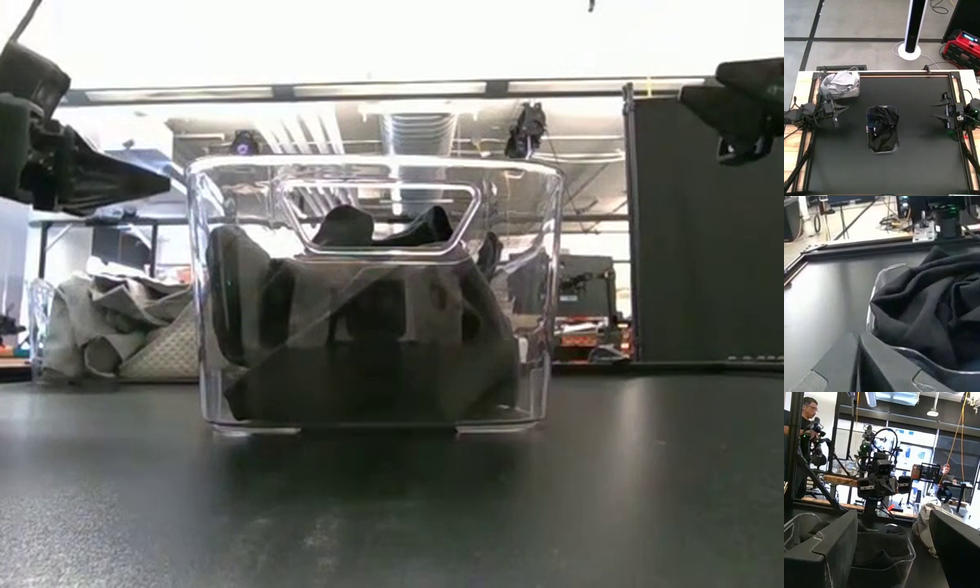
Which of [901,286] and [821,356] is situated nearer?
[901,286]

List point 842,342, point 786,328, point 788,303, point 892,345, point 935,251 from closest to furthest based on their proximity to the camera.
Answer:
point 842,342
point 892,345
point 935,251
point 786,328
point 788,303

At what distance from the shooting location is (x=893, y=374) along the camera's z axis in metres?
0.074

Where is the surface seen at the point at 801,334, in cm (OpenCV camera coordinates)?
(-12.2, 6.2, 44.2)

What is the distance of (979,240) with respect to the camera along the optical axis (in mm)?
708

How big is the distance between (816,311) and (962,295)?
0.301m

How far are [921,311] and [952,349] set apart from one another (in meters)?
0.038

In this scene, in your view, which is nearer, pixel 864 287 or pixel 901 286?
pixel 901 286

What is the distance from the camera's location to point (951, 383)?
8.97 inches

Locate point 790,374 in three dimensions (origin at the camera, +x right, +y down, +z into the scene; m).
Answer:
(-0.113, 0.101, 0.358)

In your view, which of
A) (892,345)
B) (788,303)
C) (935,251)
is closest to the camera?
(892,345)

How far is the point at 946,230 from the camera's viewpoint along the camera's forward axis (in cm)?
71.6

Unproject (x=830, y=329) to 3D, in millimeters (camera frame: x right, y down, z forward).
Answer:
(-79, 54, 446)

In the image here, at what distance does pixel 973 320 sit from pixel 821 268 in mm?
510

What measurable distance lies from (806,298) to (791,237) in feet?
13.368

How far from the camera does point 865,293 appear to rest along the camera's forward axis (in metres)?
0.547

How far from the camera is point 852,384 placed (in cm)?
7.0

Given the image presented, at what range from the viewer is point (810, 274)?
67.5 cm

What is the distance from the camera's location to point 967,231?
2.357 ft

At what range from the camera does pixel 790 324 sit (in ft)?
1.563

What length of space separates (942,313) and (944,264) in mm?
59
